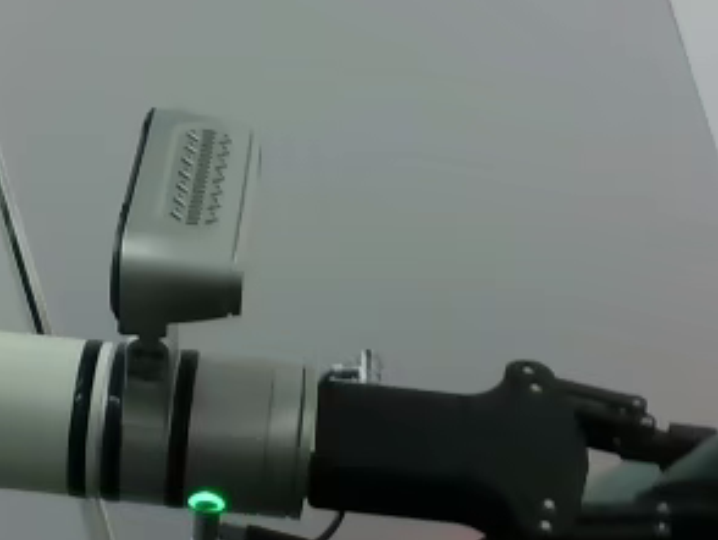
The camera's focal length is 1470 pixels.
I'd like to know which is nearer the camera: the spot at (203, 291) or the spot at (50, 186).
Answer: The spot at (203, 291).
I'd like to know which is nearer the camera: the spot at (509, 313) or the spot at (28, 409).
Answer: The spot at (28, 409).
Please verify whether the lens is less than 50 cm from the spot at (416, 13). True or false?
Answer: False.
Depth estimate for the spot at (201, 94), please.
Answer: 78.0 cm.
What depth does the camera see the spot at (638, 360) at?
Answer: 84.6 cm.
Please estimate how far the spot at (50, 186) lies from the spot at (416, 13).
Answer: 22.8 cm.
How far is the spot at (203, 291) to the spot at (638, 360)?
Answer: 42.3 cm.
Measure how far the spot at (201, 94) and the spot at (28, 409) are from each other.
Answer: 31.4 cm.
